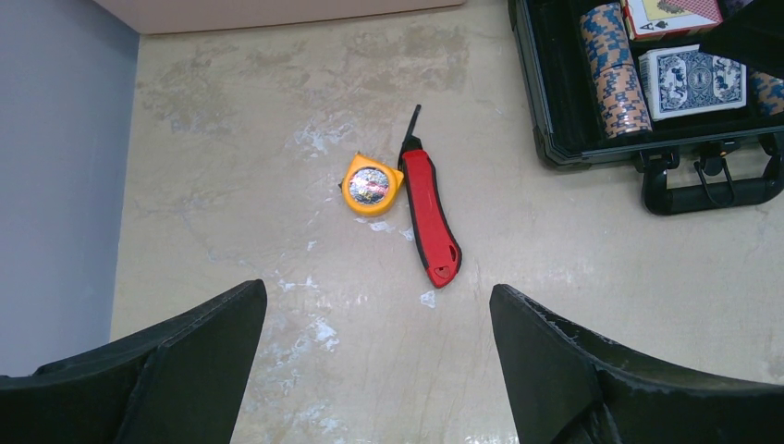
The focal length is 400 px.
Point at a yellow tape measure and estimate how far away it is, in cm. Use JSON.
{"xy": [371, 182], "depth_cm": 40.7}
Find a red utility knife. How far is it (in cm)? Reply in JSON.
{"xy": [439, 252], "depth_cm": 39.0}
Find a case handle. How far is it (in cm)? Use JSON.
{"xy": [750, 191], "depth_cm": 37.8}
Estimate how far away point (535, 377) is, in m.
0.101
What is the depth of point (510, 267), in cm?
40.3
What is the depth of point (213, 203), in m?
0.437
